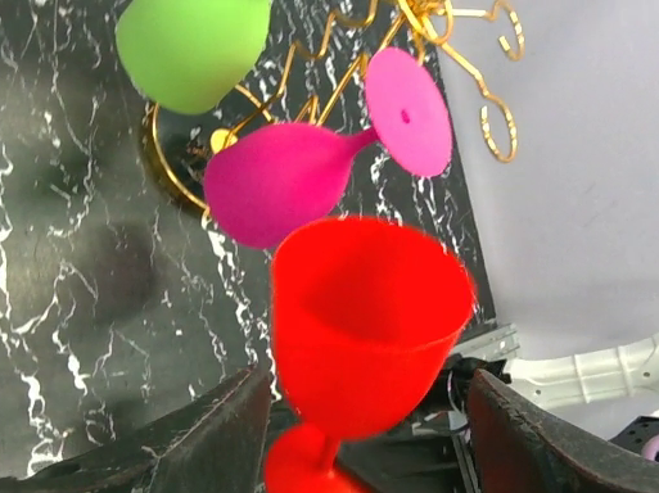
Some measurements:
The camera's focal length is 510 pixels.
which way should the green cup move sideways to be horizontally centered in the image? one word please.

right

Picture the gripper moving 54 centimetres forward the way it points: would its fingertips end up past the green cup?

yes

